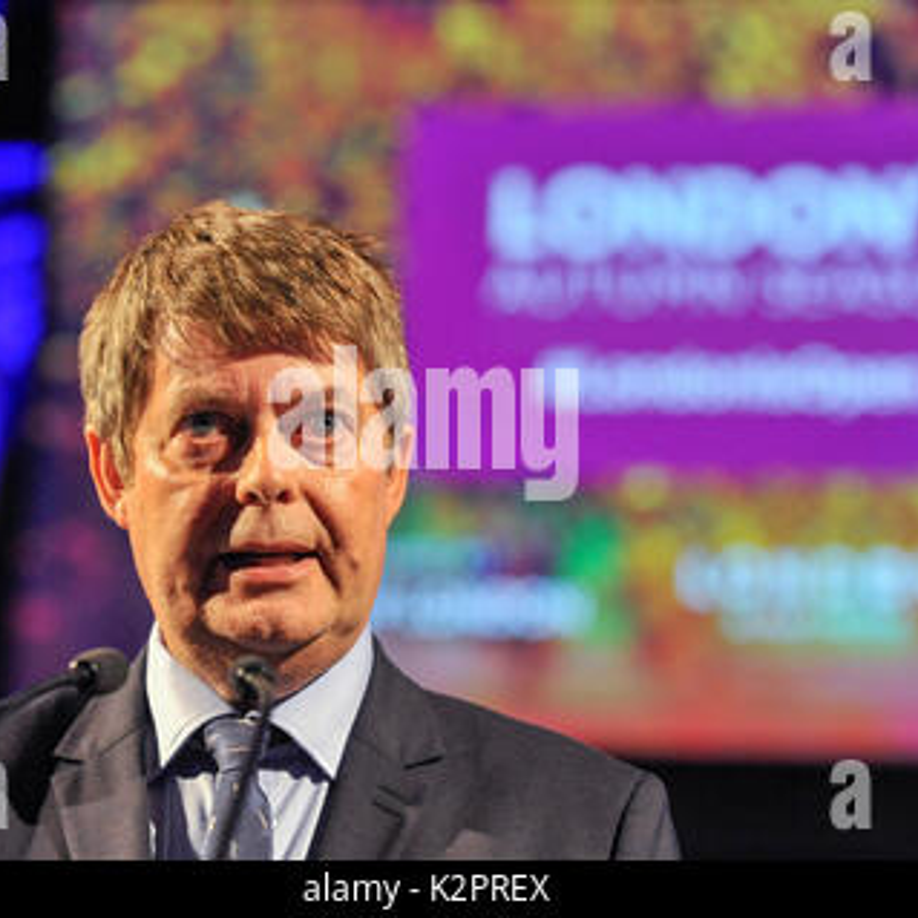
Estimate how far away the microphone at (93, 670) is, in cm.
351.3
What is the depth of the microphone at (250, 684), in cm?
346.7
